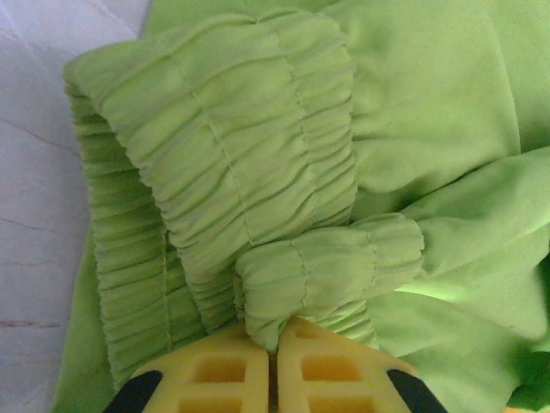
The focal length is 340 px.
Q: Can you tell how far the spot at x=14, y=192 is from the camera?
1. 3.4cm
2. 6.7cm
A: 2
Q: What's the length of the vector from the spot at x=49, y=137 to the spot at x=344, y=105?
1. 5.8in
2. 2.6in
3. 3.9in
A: 2
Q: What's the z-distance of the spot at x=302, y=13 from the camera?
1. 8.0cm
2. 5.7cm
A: 1
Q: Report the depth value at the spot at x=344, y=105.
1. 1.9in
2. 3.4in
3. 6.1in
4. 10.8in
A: 2
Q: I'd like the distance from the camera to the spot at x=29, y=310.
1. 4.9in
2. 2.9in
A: 2
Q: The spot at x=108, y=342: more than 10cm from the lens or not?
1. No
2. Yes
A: 1
